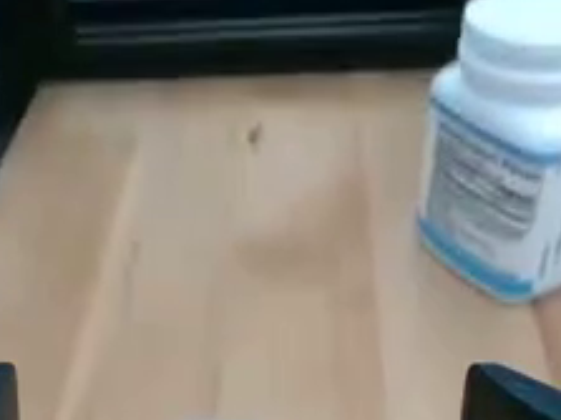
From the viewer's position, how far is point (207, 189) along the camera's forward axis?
0.313 metres

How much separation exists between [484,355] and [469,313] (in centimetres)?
1.8

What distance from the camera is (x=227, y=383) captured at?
23.5 centimetres

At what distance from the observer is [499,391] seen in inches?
3.93

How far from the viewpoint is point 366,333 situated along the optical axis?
0.250 m

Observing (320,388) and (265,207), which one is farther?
(265,207)

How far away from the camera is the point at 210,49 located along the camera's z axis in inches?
14.98

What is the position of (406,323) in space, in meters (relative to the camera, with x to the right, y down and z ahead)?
(0.037, 0.035, 0.253)

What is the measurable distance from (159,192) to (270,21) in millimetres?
118

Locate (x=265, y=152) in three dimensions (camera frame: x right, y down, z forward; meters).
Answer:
(-0.007, -0.023, 0.334)

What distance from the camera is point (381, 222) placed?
295 millimetres

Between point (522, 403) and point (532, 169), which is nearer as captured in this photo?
point (522, 403)

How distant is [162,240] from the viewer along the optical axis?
289 mm

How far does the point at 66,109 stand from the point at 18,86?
0.025 meters

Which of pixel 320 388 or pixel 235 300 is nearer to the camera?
pixel 320 388

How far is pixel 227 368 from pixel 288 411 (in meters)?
0.024

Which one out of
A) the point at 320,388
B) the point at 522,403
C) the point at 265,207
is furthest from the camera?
the point at 265,207

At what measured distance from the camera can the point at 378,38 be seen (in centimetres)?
38.0

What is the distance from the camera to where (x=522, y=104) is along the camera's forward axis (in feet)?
0.753

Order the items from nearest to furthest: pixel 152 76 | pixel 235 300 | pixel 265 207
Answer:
pixel 235 300 → pixel 265 207 → pixel 152 76

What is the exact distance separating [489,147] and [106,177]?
15.3 centimetres

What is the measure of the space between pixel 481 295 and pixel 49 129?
0.650 feet

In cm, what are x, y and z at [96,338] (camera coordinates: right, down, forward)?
(-5.8, 4.0, 24.9)
